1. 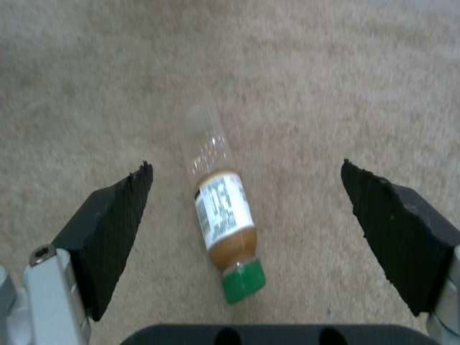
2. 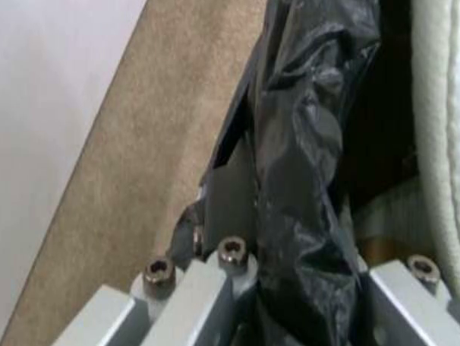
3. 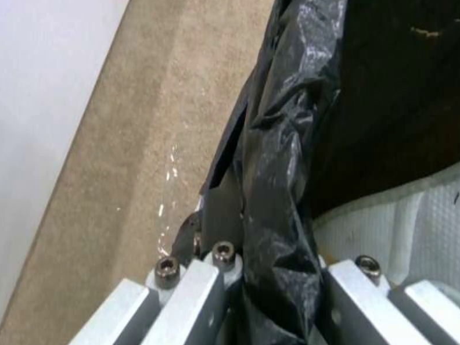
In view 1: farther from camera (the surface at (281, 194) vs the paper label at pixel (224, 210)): the surface at (281, 194)
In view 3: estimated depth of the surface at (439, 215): 9 in
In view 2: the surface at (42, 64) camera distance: 15 in
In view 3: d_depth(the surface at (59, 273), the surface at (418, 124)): 10 in
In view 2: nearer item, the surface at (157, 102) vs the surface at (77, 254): the surface at (77, 254)
